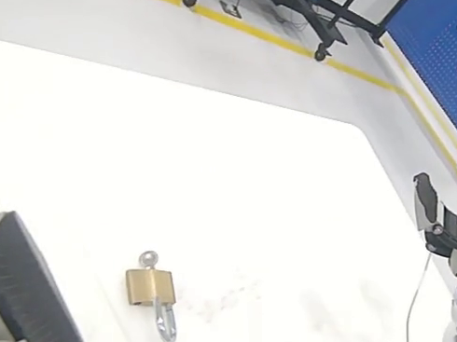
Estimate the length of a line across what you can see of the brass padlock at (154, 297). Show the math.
Real size ≈ 4.5 cm
Endpoints: (129, 301), (175, 295)
Size in pixels = √((175 - 129)² + (301 - 295)²) = 46 px
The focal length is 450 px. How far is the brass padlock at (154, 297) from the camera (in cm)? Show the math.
Depth = focal length · real size / size in pixels = 450 · 4.5 / 46 = 44.0 cm
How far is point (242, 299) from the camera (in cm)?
49.3
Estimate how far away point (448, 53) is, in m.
3.373
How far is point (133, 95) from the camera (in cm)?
56.2
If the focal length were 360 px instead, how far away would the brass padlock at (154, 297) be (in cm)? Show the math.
Depth = focal length · real size / size in pixels = 360 · 4.5 / 46 = 35.2 cm
